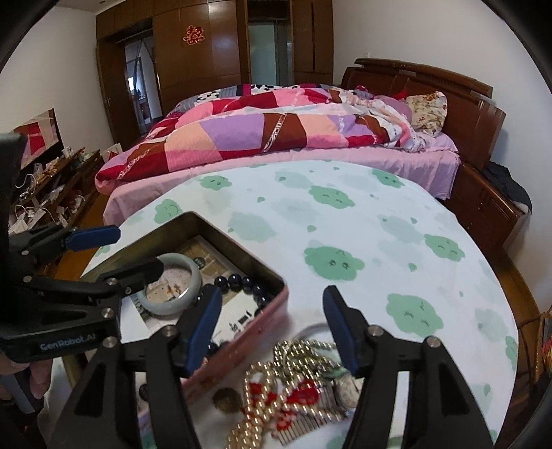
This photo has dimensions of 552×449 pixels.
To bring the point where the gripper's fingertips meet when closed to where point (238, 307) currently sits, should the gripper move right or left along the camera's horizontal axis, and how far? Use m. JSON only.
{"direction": "left", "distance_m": 0.030}

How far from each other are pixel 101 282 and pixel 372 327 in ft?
0.463

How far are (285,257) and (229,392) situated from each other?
150 mm

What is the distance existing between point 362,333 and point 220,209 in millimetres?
259

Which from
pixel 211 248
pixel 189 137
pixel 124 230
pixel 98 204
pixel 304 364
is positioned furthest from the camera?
pixel 98 204

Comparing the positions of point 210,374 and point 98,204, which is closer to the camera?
point 210,374

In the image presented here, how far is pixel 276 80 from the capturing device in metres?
3.097

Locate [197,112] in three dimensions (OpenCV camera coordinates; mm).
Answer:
(-357, -609, 879)

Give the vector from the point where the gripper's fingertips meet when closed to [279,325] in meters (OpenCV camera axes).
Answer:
(0.008, 0.043, 0.045)

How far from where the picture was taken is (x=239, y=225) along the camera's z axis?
272 mm

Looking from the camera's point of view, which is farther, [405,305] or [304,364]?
[405,305]

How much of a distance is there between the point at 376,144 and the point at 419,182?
0.320 m

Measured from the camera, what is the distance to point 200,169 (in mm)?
727

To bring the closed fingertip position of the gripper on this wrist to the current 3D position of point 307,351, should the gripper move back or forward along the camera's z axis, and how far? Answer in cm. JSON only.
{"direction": "forward", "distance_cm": 2.0}

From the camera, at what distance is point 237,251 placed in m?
0.192

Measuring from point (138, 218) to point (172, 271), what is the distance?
13.6 centimetres

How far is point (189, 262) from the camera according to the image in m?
0.208

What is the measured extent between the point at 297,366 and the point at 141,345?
4.62 inches

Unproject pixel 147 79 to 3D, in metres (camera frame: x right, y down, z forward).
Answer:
(-2.567, -3.277, 2.953)

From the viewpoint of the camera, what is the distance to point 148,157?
69.8 cm

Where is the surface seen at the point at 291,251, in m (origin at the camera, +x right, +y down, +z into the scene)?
(0.025, 0.017, 0.237)

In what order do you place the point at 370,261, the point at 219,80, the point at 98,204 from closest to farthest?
1. the point at 370,261
2. the point at 98,204
3. the point at 219,80

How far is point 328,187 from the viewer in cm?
31.9

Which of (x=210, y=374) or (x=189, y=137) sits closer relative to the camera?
(x=210, y=374)

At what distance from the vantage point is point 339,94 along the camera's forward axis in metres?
1.159

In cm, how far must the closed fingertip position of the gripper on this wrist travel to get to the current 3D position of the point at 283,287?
3.2

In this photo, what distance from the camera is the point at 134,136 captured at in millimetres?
2904
